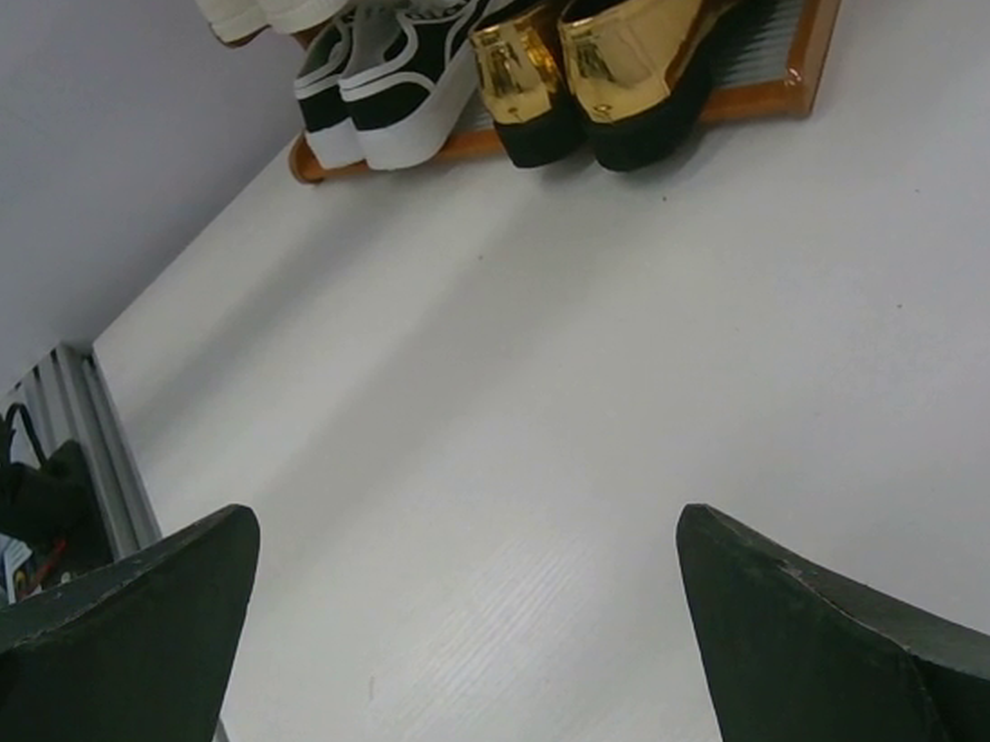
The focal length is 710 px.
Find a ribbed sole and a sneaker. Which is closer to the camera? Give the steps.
Ribbed sole: at (625, 145), depth ~ 46.5 cm
Sneaker: at (409, 91), depth ~ 56.9 cm
Comparison: 46.5 < 56.9
Answer: ribbed sole
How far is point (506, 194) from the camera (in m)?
0.576
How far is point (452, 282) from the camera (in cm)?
55.5
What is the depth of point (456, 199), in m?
0.605
